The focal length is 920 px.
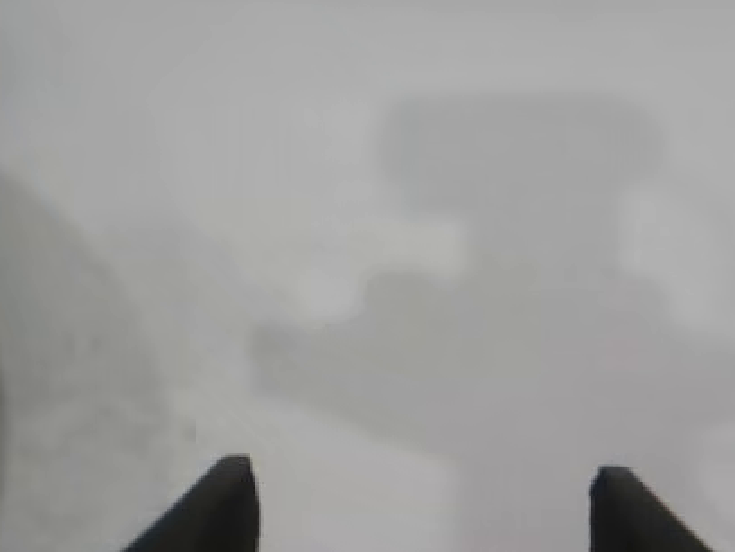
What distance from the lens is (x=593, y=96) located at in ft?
1.037

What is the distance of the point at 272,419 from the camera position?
1.098 ft

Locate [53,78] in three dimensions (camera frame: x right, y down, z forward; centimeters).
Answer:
(-11.3, -7.2, 34.7)

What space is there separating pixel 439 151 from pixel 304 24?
66 mm

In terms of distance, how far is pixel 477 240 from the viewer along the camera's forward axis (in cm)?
32.3

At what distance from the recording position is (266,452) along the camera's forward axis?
335 mm

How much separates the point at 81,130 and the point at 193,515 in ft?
0.881

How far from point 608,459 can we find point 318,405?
10.4 centimetres

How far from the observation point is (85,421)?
1.134 feet

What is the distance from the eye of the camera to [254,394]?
1.102 ft

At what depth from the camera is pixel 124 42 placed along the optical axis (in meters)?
0.342

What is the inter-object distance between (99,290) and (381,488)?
0.125 metres

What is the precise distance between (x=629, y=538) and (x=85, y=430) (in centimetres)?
28.0

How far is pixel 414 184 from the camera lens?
32.6 cm

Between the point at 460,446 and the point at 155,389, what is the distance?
0.113m

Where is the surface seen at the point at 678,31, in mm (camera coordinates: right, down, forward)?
(106, -84, 311)

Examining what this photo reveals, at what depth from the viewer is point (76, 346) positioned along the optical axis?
0.346 meters

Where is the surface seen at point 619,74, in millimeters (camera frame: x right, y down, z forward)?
(87, -70, 315)
